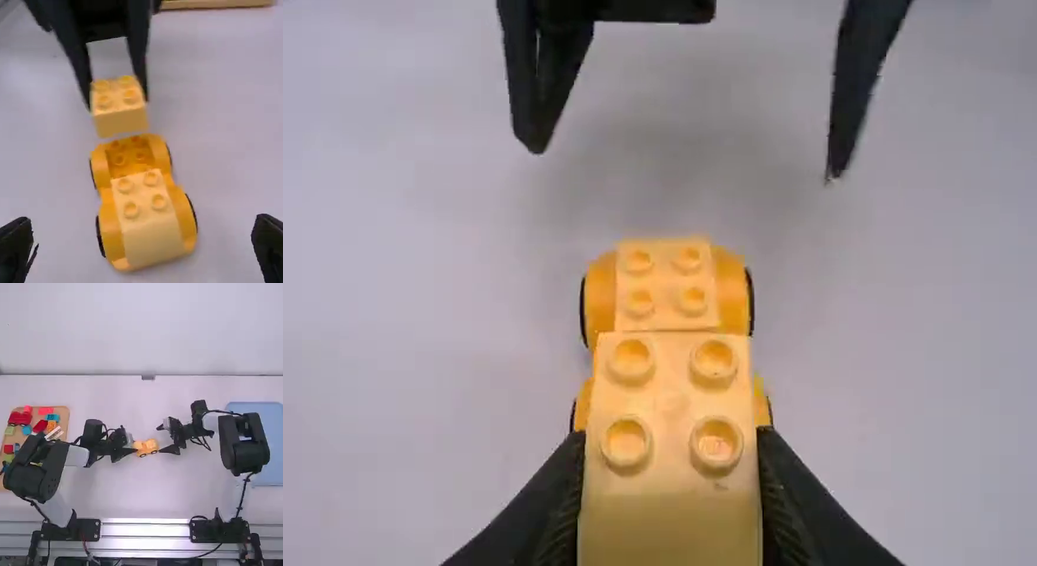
the yellow block seen at (669,502)-the wheeled yellow car seen at (732,289) closer to camera	the yellow block
how much farther the spot at (913,80) is than the spot at (866,77)	0.16 metres
camera range to the spot at (702,124)	0.27 metres
the spot at (409,460) vs the spot at (575,155) closest	the spot at (409,460)
which farther the spot at (390,521) or the spot at (824,219)	the spot at (824,219)
estimated 3D distance, the spot at (866,77) to the spot at (702,124)	0.15 metres
